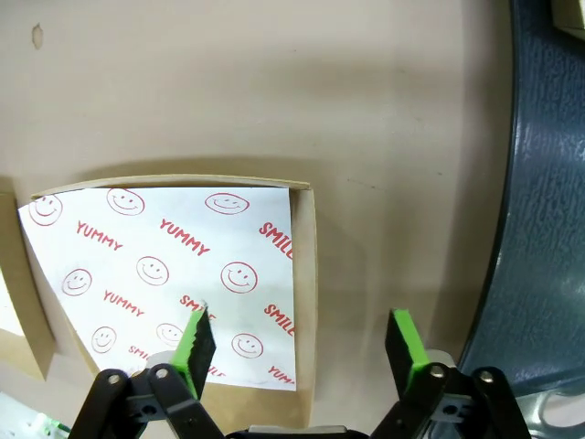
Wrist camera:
Please estimate how far pixel [416, 343] lies from the box wall at pixel [306, 265]. Answer in centimetres. Return JSON.
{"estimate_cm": 6.3}
farther from camera: pixel [322, 38] or pixel [121, 342]? Return JSON.
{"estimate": "pixel [121, 342]"}
I need to know which is nearer the camera, pixel [239, 402] or the box wall at pixel [306, 265]. Return JSON.
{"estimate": "box wall at pixel [306, 265]"}
What's the distance from my viewpoint to pixel [421, 289] (centimetres)? Return JSON.
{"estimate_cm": 15.2}
Range to pixel [416, 343] (centimetres)? Return JSON.
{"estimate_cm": 10.6}
Compute the depth of pixel [78, 249] in camera coordinates. Answer in centimetres. Return JSON.
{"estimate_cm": 13.5}
How long would a straight line from pixel [239, 402] to pixel [78, 249] be (centimetres)? Return JSON.
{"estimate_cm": 12.8}
How far is pixel [411, 233] from where the picture was taken (centimetres)? Return JSON.
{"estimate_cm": 14.2}
